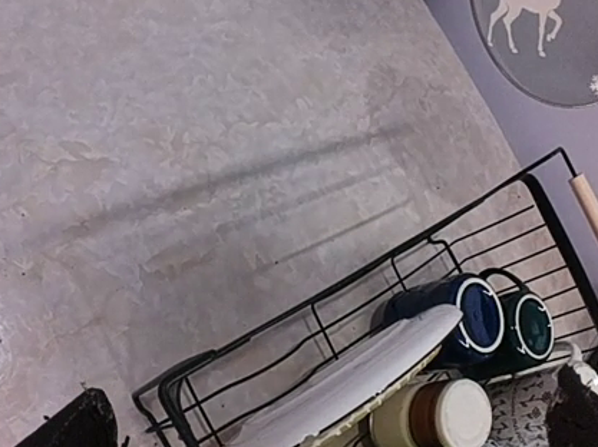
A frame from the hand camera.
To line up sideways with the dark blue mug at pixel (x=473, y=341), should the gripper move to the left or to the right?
right
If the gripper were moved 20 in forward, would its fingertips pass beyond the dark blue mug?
yes
